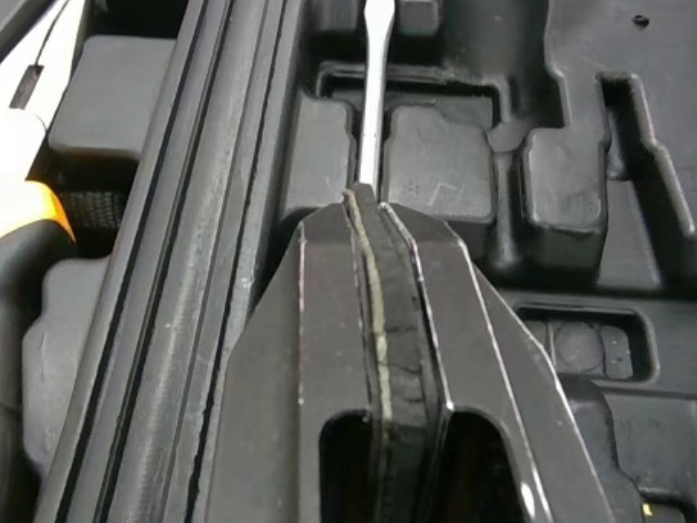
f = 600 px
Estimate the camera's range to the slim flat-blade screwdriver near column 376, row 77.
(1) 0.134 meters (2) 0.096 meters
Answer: 1
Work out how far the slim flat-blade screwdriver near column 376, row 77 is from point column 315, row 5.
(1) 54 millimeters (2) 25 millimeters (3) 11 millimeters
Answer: 2
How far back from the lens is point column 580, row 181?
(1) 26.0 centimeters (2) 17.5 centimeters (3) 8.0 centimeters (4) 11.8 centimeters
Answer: 4
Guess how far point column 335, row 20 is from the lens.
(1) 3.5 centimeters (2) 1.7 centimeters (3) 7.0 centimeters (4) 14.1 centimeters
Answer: 4
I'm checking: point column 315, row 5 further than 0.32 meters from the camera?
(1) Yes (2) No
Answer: 2
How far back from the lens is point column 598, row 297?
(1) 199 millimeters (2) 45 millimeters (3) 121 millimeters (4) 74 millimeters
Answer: 3
